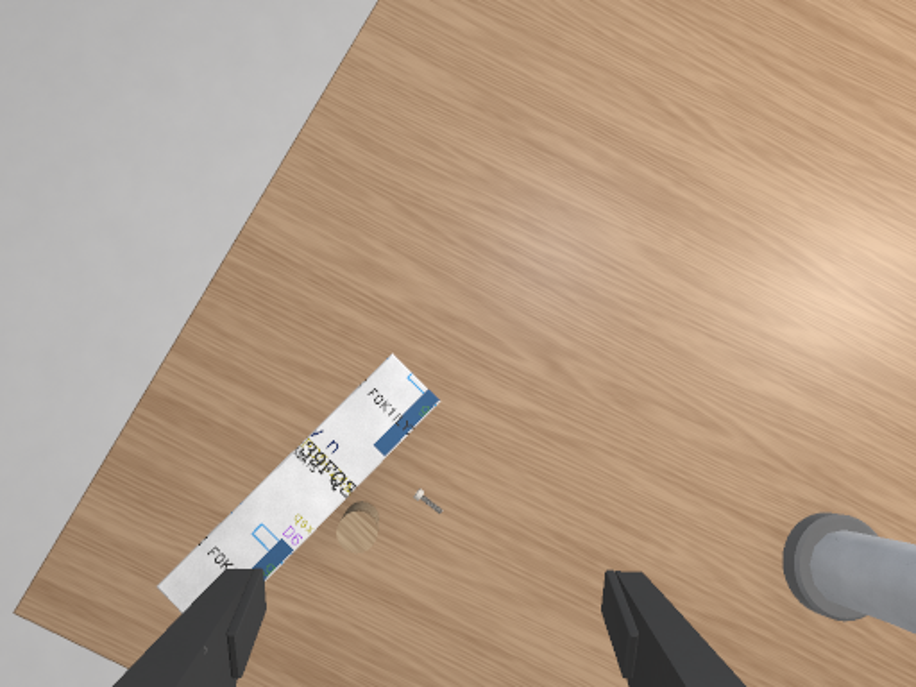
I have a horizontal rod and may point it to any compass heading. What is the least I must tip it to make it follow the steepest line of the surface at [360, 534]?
around 0 deg
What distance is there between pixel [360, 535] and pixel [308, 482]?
around 14.5 cm
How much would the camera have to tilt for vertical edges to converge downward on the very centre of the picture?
around 11 deg
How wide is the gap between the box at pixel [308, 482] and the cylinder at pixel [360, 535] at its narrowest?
around 1.0 cm
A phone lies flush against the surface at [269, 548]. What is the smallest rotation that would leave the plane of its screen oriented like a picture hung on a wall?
around 90 deg
